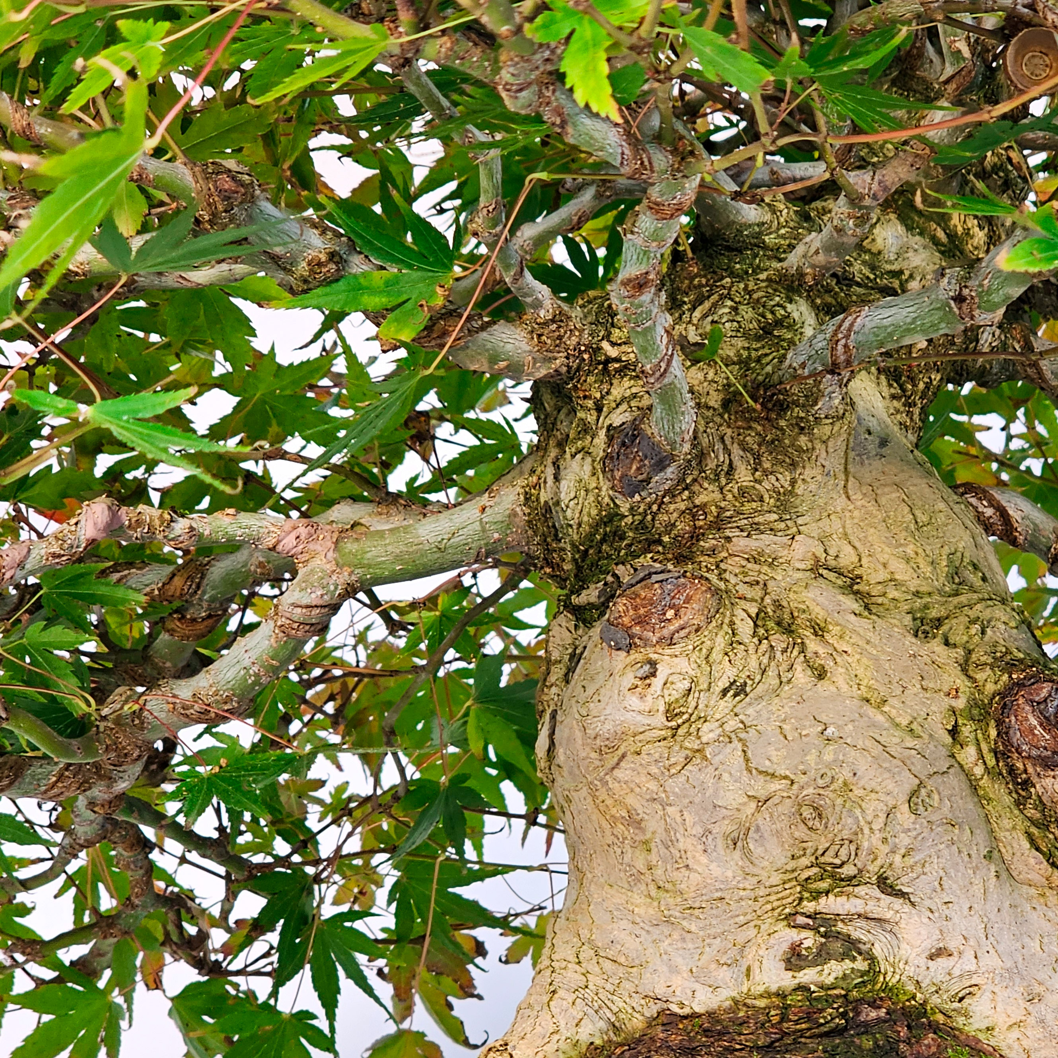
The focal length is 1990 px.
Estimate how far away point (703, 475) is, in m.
0.479
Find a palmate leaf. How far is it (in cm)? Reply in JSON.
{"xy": [136, 426], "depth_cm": 35.1}
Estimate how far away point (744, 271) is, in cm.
51.6
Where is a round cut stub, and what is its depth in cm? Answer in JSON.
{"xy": [663, 609], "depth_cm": 44.9}
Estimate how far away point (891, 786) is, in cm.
43.4
